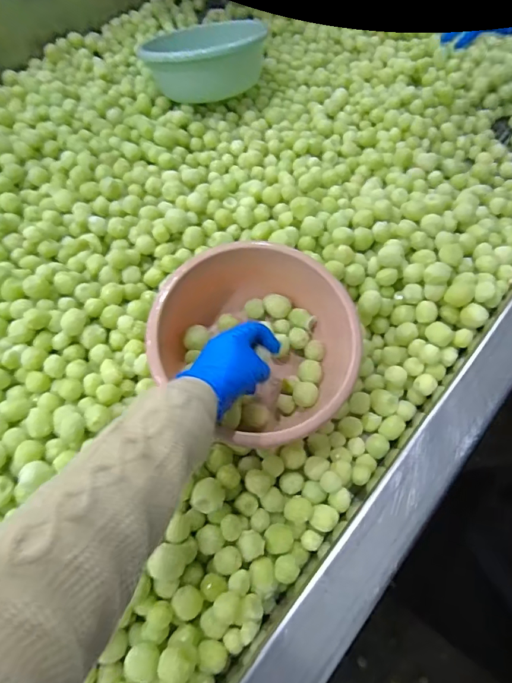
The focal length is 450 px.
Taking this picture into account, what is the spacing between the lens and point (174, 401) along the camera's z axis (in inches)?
14.87

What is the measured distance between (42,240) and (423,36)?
0.86 meters

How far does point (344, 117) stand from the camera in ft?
2.81

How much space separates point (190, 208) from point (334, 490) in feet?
1.48

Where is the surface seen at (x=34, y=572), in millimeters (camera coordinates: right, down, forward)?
(-119, 124, 244)

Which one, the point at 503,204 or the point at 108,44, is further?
the point at 108,44

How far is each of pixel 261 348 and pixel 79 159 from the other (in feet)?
1.52

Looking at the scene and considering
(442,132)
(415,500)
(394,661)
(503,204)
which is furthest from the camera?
(394,661)

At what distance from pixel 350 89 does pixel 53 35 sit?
620 millimetres

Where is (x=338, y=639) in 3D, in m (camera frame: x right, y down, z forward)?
(0.066, 0.239, 0.363)

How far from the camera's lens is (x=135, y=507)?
305 mm

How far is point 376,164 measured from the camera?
756 mm

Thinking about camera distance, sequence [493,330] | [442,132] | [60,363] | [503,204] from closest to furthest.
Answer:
[493,330]
[60,363]
[503,204]
[442,132]

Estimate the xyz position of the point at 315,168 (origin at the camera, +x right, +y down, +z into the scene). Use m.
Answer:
(0.098, -0.285, 0.748)

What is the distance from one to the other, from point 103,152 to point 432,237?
0.54 meters

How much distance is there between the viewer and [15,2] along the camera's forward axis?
87.8cm

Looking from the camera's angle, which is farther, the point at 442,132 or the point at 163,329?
the point at 442,132

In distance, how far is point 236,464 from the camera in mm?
540

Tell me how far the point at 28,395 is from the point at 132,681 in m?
0.34

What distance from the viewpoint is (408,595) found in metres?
1.09

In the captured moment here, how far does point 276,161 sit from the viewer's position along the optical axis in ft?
2.53

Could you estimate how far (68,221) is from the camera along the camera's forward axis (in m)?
0.69
